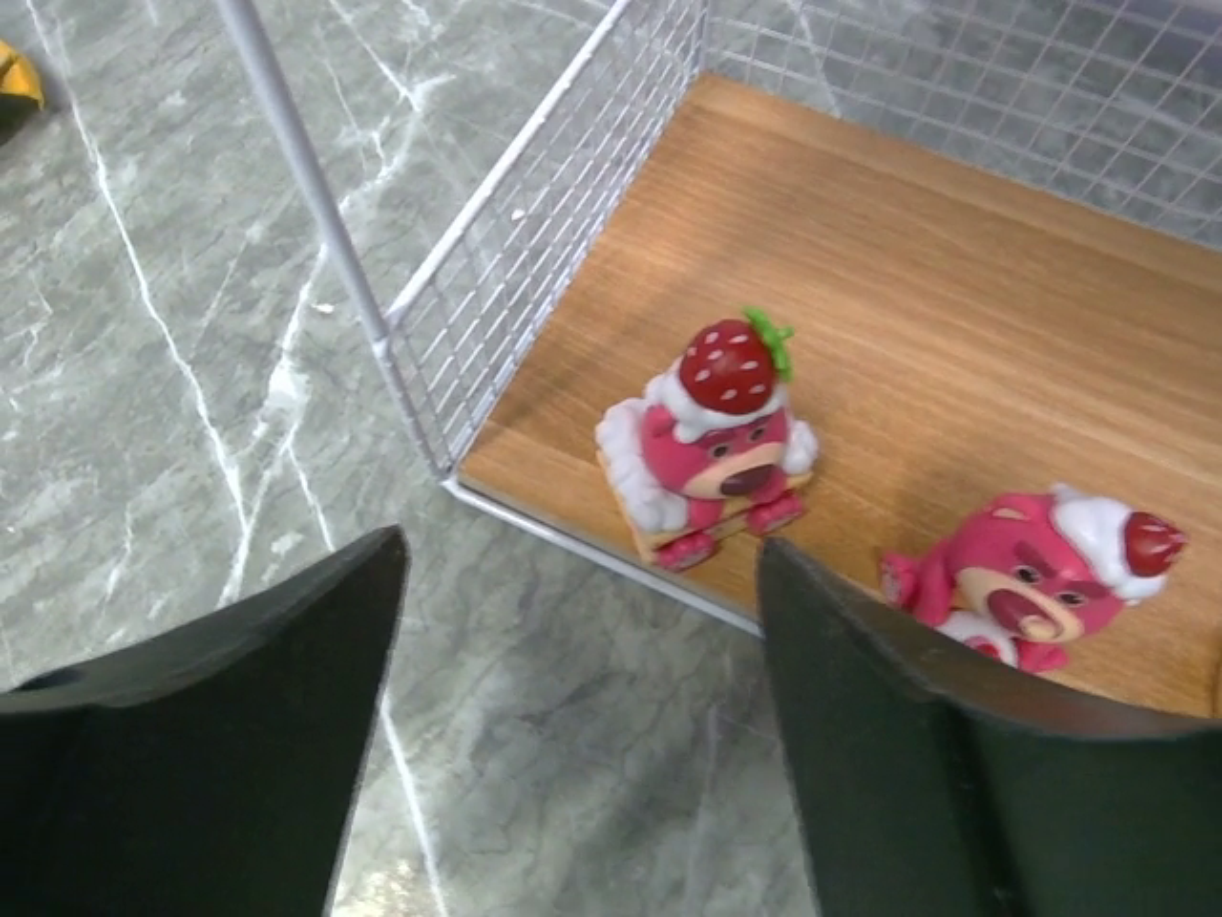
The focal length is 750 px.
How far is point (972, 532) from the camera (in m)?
0.171
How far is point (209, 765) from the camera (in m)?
0.079
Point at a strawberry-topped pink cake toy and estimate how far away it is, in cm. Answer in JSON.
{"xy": [707, 457], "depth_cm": 17.1}
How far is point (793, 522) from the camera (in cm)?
21.5
